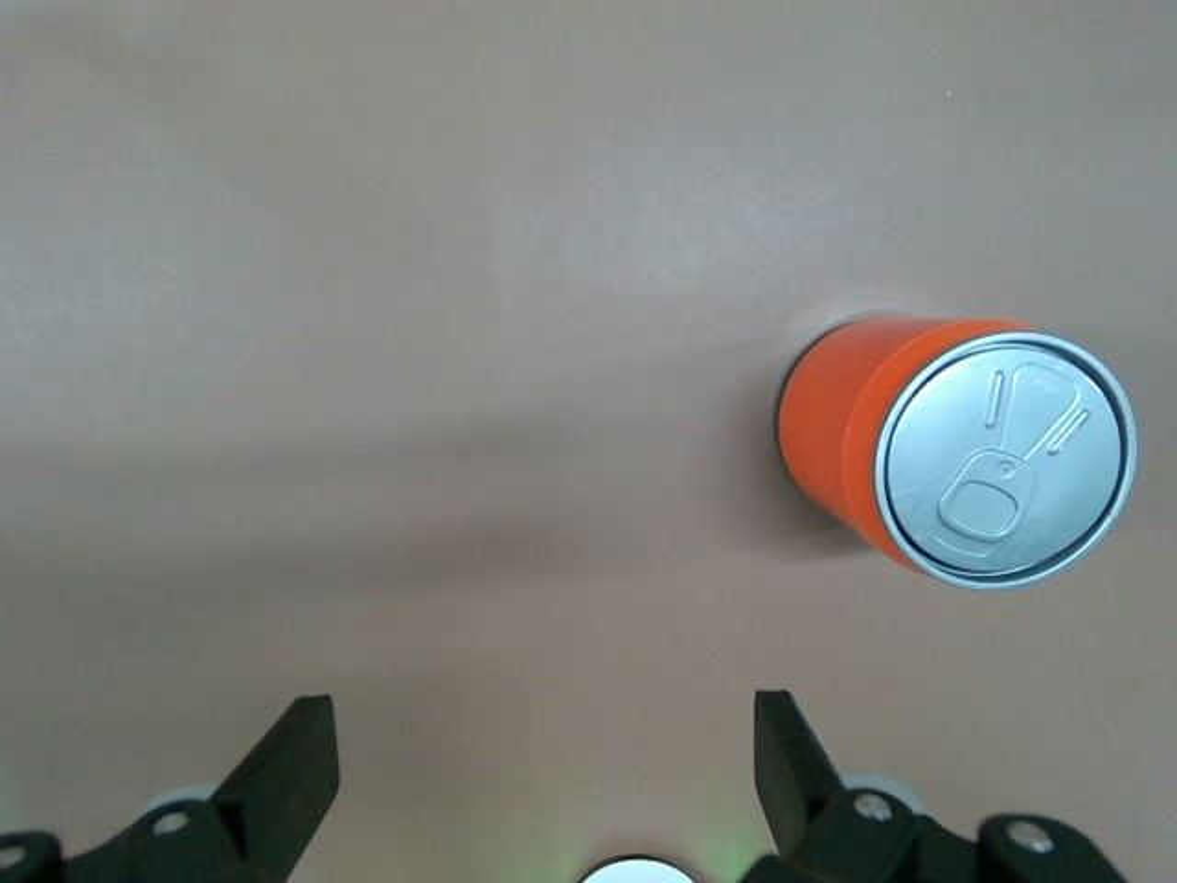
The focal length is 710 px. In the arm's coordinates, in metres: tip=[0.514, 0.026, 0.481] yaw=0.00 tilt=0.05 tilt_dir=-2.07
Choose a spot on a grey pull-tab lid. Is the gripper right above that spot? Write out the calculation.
Grey pull-tab lid: pixel (1006, 446)
Where the gripper would land: (589, 423)
Offset right in the picture ≈ 0.262 m
Offset up in the picture ≈ 0.010 m (as if seen from straight overhead; perspective puts the point's pixel below the landing spot)
Picture right, in the arm's axes = (cos(yaw), sin(yaw)) = (cos(0.00), sin(0.00)) = (1.000, 0.000)
Picture up, in the arm's axes = (-sin(yaw), cos(yaw)) = (0.000, 1.000)
Move = offset right × picture right + offset up × picture up = 0.262 × (1.000, 0.000) + 0.010 × (0.000, 1.000) = (0.262, 0.010) m
Target = tip + move = (0.514, 0.026) + (0.262, 0.010) = (0.776, 0.036) m
Distance to move = √(0.262² + 0.010²) = 0.262 m
Lined up (within 0.02 m)? 0.262 ≥ 0.02, so no
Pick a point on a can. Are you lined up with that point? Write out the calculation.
Can: pixel (970, 442)
Where the gripper would land: (589, 423)
Offset right in the picture ≈ 0.239 m
Offset up in the picture ≈ 0.012 m (as if seen from straight overhead; perspective puts the point's pixel below the landing spot)
Picture right, in the arm's axes = (cos(yaw), sin(yaw)) = (cos(0.00), sin(0.00)) = (1.000, 0.000)
Picture up, in the arm's axes = (-sin(yaw), cos(yaw)) = (0.000, 1.000)
Move = offset right × picture right + offset up × picture up = 0.239 × (1.000, 0.000) + 0.012 × (0.000, 1.000) = (0.239, 0.012) m
Target = tip + move = (0.514, 0.026) + (0.239, 0.012) = (0.753, 0.038) m
Distance to move = √(0.239² + 0.012²) = 0.239 m
Lined up (within 0.02 m)? 0.239 ≥ 0.02, so no
